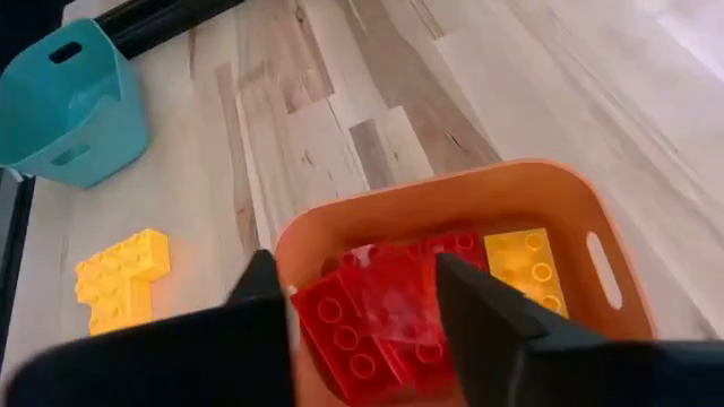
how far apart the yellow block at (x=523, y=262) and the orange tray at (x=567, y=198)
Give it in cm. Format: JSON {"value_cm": 3.9}
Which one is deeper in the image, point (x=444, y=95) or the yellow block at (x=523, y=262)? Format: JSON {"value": "point (x=444, y=95)"}
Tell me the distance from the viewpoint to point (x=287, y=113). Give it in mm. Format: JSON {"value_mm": 308}
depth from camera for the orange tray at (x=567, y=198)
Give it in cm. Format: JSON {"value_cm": 17.8}
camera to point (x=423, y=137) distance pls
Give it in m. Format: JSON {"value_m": 0.261}
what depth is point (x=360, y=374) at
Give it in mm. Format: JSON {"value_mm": 172}
